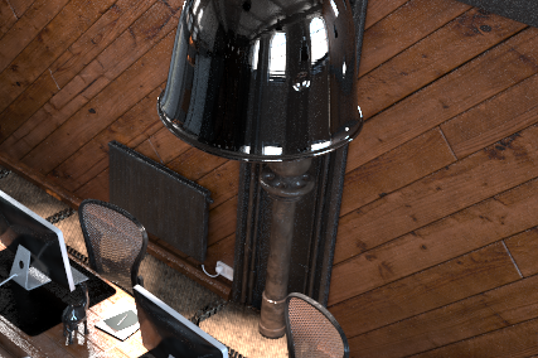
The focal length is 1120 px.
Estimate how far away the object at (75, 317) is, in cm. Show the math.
Edges: (75, 285), (76, 340)
Actual size ~ 32.2 cm
Size in pixels = sqrt((76 - 75)**2 + (340 - 285)**2) = 55 px
Depth = focal length * actual size / size in pixels = 1120 * 32.2 / 55 = 655.7 cm
